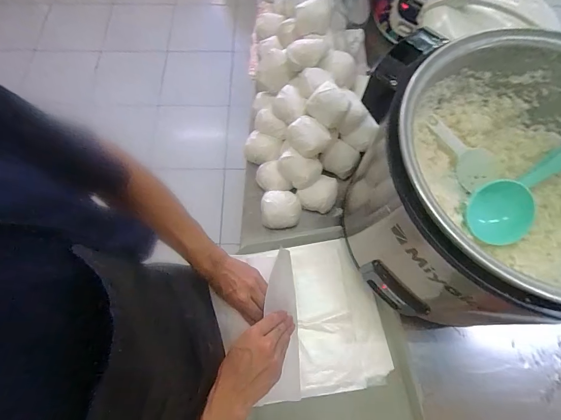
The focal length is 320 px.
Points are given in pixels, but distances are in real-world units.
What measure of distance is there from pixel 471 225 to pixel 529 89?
0.220 metres

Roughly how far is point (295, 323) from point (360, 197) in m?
0.258

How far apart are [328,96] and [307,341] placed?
0.453 metres

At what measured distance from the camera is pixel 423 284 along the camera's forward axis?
1.744 ft

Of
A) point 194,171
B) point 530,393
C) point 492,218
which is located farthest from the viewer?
point 194,171

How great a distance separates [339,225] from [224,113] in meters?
1.597

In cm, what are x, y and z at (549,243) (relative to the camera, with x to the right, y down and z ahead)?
(42.1, 5.2, 49.5)

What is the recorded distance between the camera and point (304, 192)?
0.668 metres

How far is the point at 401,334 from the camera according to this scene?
592 mm

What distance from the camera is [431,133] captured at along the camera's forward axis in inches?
19.41

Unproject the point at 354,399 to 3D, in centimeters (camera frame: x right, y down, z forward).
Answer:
(13.1, 33.4, 55.6)

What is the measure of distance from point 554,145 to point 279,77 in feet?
1.675

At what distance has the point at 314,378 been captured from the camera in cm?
54.8

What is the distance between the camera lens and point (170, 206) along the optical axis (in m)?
0.488

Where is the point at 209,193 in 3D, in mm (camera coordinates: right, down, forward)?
(-454, -105, 2008)

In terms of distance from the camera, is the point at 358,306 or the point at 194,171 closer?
the point at 358,306

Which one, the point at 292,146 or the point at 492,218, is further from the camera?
the point at 292,146

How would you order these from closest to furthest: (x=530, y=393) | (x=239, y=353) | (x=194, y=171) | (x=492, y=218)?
(x=239, y=353)
(x=492, y=218)
(x=530, y=393)
(x=194, y=171)

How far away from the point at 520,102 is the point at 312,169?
0.348 metres

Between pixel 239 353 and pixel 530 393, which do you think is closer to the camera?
pixel 239 353

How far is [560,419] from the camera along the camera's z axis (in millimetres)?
541

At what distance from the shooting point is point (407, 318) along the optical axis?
23.50 inches

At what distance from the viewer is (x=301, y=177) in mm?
624
